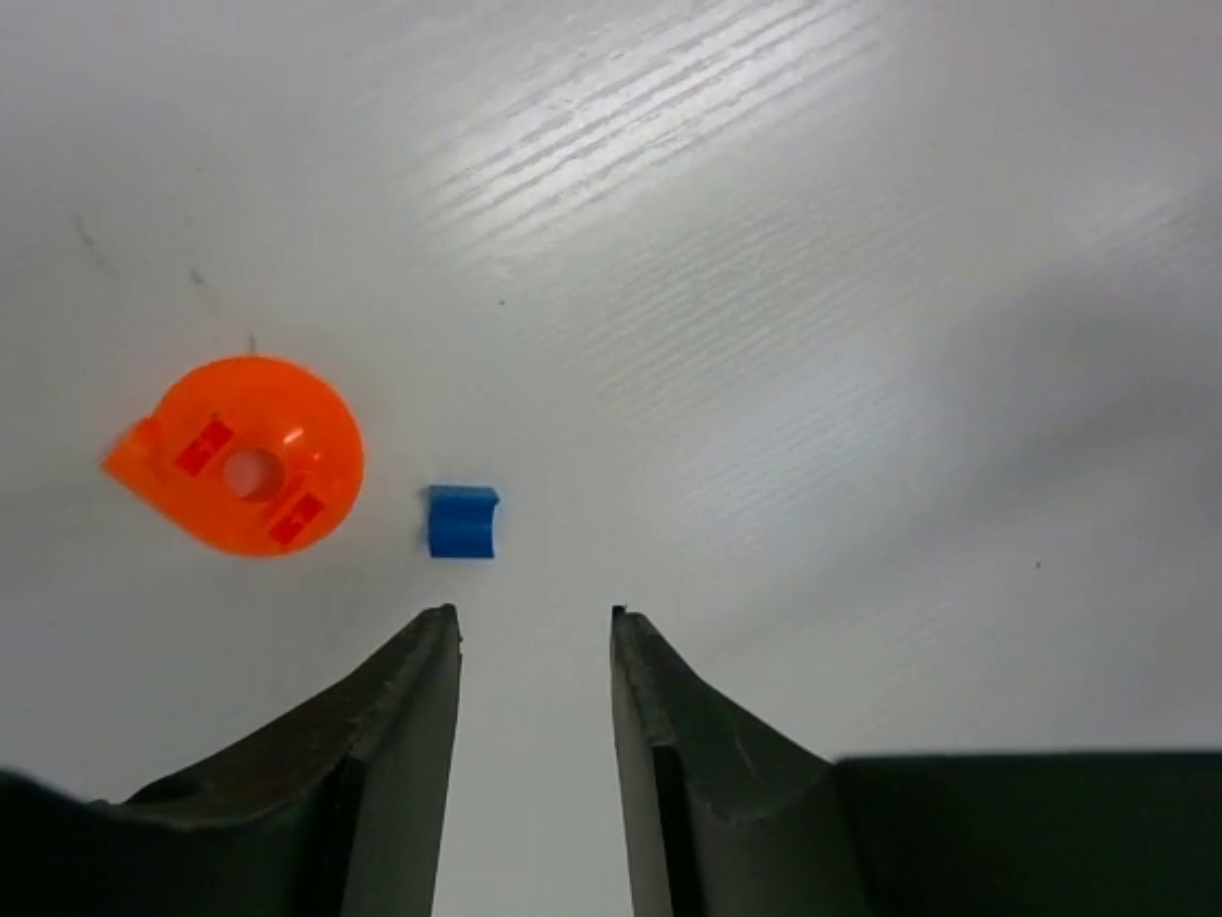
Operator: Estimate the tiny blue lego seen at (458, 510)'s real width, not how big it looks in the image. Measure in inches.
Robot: approximately 0.6in
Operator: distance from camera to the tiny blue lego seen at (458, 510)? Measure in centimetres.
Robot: approximately 20.5cm
